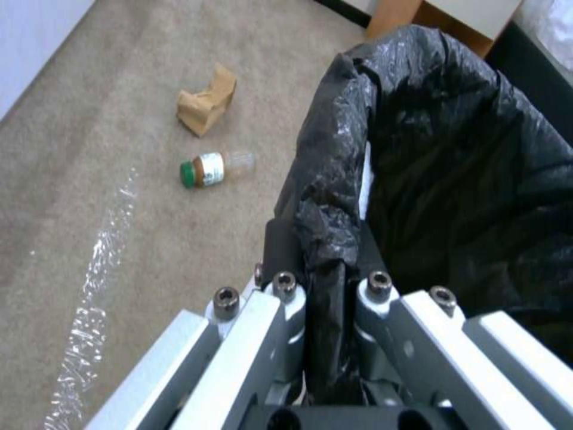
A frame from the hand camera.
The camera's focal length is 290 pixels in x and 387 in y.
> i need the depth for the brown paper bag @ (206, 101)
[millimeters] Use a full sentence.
From the lens, the brown paper bag @ (206, 101) is about 689 millimeters away.
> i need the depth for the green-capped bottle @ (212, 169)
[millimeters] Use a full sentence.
From the lens, the green-capped bottle @ (212, 169) is about 640 millimeters away.
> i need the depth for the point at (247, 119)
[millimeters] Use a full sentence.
From the lens, the point at (247, 119) is about 833 millimeters away.
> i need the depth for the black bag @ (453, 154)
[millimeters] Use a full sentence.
From the lens, the black bag @ (453, 154) is about 182 millimeters away.
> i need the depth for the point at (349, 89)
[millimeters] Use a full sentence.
From the lens, the point at (349, 89) is about 133 millimeters away.
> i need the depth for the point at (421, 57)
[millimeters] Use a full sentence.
From the lens, the point at (421, 57) is about 149 millimeters away.
